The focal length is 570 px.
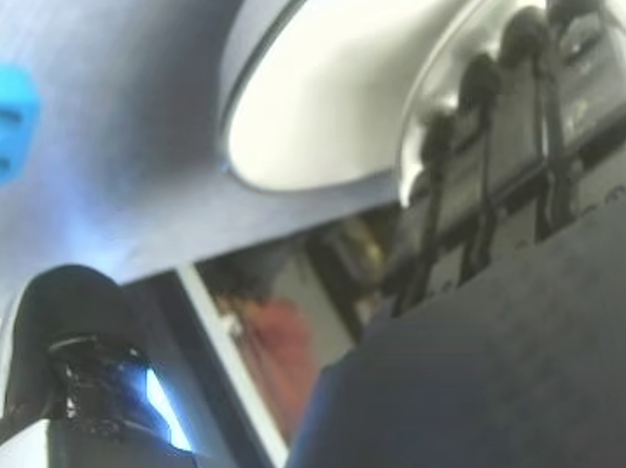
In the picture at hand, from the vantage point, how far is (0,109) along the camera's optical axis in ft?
0.418

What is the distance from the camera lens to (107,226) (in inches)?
9.18

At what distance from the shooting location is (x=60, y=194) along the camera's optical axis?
18.9 cm

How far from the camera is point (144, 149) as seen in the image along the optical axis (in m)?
0.186

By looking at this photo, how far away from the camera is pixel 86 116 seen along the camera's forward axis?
153 millimetres

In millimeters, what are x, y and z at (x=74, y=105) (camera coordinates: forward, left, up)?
(147, 56, 31)

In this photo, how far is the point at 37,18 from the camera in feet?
0.373

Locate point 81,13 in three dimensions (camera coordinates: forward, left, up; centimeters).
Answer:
(11.8, 4.4, 4.3)

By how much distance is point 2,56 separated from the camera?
120 mm

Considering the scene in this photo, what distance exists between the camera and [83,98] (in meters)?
0.146

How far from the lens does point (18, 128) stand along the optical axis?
0.131m
